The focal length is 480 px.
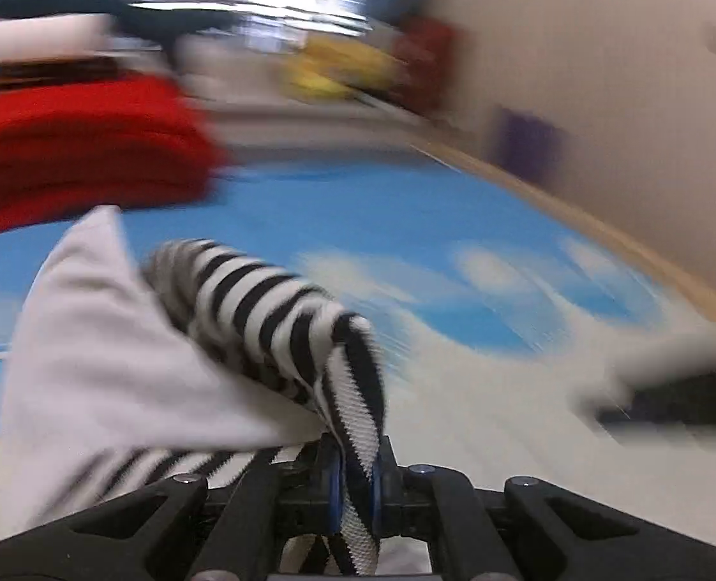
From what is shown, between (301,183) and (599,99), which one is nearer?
(301,183)

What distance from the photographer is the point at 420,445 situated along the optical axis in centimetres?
42.0

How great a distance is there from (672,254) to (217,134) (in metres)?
1.380

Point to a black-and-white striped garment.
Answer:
[267, 312]

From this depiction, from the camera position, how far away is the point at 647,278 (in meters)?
0.905

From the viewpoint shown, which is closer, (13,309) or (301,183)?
(13,309)

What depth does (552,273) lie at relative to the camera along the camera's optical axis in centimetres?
83.8

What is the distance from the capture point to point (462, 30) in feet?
5.173

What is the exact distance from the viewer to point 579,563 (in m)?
0.057

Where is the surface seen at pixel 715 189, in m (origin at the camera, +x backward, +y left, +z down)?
(-1.000, -0.969, -0.299)

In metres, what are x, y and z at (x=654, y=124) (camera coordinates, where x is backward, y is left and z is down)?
(-1.137, -0.866, -0.508)

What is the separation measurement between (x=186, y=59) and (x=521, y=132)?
107.0 centimetres

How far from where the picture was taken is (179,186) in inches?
34.32

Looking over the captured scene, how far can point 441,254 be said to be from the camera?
32.49 inches

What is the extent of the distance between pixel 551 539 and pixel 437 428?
1.287 feet

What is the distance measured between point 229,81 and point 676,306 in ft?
4.562

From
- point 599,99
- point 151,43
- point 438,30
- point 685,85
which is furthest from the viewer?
point 438,30

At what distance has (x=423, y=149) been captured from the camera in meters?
1.625
